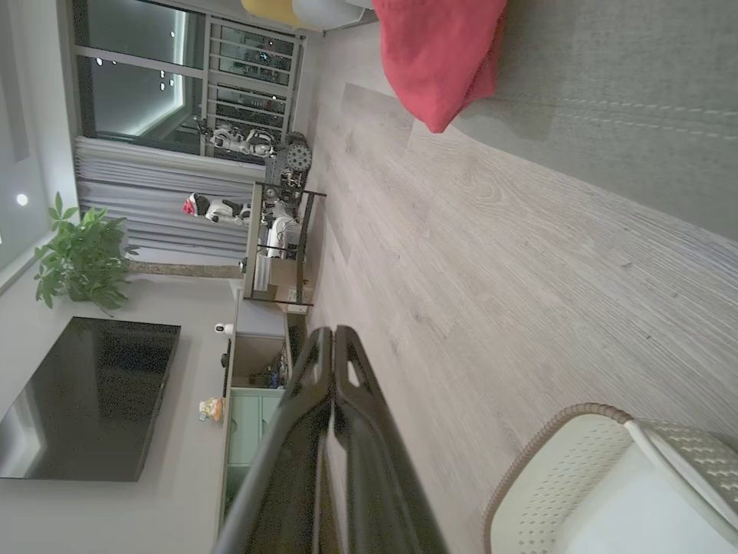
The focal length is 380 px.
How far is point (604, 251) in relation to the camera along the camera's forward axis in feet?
1.910

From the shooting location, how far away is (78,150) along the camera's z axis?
332.5 cm

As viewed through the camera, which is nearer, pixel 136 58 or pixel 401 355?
pixel 401 355

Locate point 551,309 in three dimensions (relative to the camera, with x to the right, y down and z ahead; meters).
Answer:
(0.299, 0.054, 0.666)

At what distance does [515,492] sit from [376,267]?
41.07 inches

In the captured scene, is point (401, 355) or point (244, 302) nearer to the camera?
point (401, 355)

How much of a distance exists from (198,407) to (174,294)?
1295 mm

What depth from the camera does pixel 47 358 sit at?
229.5 centimetres

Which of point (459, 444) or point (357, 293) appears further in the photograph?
point (357, 293)

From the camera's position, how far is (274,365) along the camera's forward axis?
2.455 metres

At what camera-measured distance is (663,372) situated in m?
0.493

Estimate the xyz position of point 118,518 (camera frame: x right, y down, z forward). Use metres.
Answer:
(-1.138, 1.107, 1.632)

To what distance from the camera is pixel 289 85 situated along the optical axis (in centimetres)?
364.7

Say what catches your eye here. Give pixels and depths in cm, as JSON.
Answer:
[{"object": "dark television", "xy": [84, 392], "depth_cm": 210.7}, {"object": "leafy plant", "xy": [82, 262], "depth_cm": 309.6}]

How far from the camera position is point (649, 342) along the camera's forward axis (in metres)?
0.513

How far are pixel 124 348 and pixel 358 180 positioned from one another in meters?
1.986

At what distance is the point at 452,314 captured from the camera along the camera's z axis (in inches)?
37.17

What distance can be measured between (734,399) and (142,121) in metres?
4.398
